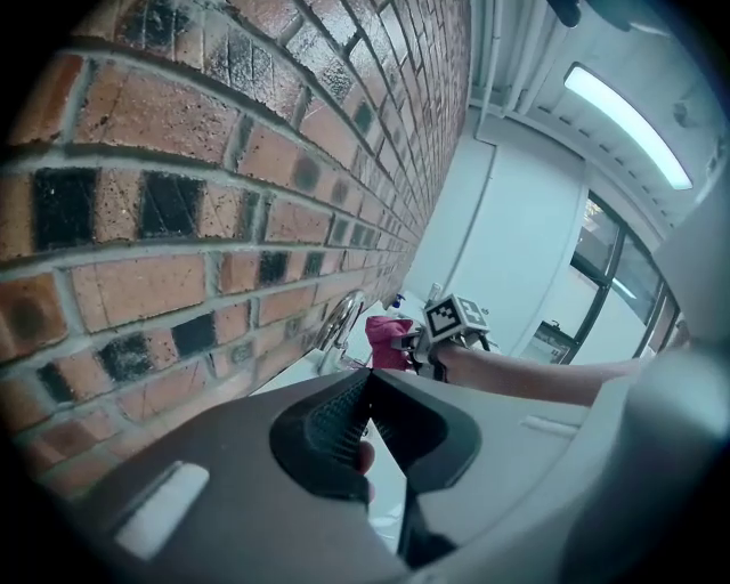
- how far apart the faucet seen at [341, 324] and the cloth seen at [386, 339]
Give it in centimeters.
= 17.5
- Compare the faucet seen at [341, 324] with the cloth seen at [386, 339]: which one is closer to the camera?
= faucet
- depth check: the point at [278, 250] vs the point at [443, 169], which is farther
= point at [443, 169]
- which one closer to camera, the point at [253, 292] or the point at [233, 246]?
= point at [233, 246]
- How far would I have to move to get from the point at [278, 250] to the point at [233, 246] in a straight line? Give it in centimeters.
= 5.9
- Measure the straight-line distance from the point at [253, 292] to the point at [414, 286]. Give it in centimeters.
= 154.4
- Check whether the distance from the camera to the point at [414, 286] exceeds 70 cm.
= yes
